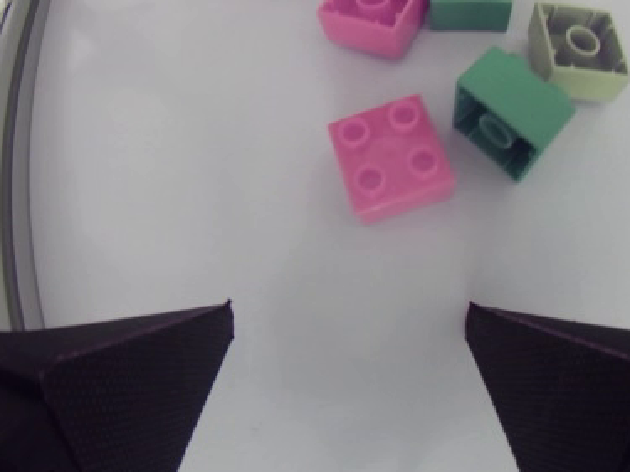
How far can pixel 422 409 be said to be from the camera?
11.2 cm

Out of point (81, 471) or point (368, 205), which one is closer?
point (81, 471)

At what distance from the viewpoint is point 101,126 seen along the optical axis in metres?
0.176

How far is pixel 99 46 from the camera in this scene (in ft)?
0.635

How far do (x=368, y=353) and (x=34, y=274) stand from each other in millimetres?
188

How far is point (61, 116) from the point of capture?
0.630 ft

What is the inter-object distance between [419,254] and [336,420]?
63 mm

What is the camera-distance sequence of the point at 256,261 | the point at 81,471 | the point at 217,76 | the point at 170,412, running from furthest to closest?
the point at 217,76 > the point at 256,261 > the point at 170,412 > the point at 81,471

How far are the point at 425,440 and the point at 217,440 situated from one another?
0.256ft

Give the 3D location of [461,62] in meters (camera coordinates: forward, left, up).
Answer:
(0.127, -0.054, 0.066)

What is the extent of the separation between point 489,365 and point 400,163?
6.3 cm

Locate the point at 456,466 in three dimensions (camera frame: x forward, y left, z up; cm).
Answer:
(10.5, -4.5, -7.9)

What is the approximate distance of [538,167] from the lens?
0.371 ft

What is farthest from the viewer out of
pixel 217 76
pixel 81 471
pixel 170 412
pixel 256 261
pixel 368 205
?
pixel 217 76

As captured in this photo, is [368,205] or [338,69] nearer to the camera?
[368,205]

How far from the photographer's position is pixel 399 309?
12.0 cm

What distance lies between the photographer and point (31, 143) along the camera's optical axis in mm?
199

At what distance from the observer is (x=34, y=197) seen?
18.7 centimetres

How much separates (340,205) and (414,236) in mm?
27

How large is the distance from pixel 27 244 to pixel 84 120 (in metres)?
0.079

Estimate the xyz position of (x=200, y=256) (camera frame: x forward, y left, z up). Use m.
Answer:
(0.144, 0.044, -0.008)

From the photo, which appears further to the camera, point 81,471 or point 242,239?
point 242,239

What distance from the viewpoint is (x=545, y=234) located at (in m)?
0.109
